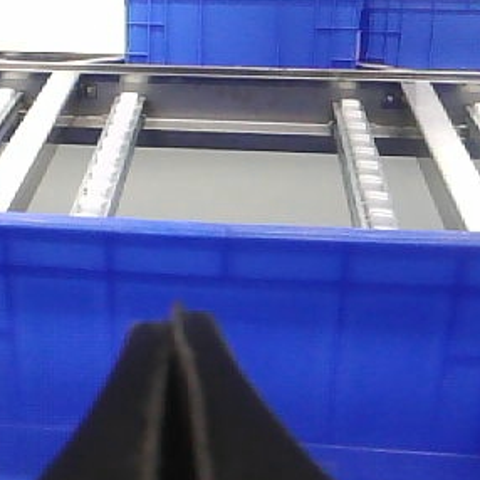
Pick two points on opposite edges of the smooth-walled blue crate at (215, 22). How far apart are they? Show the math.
True span: about 39.3 cm
Edges: (126, 22), (357, 25)
Span in pixels = sqrt((357 - 126)^2 + (25 - 22)^2) = 231 px
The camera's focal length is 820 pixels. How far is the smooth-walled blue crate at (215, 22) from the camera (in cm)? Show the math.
Distance from the camera = focal length * true span / span in pixels = 820 * 39.3 / 231 = 139.5 cm
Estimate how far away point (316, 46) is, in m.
1.403
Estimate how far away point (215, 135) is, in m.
1.095
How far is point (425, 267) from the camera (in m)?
0.465
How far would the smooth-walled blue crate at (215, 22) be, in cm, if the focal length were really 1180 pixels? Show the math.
Distance from the camera = focal length * true span / span in pixels = 1180 * 39.3 / 231 = 200.8 cm
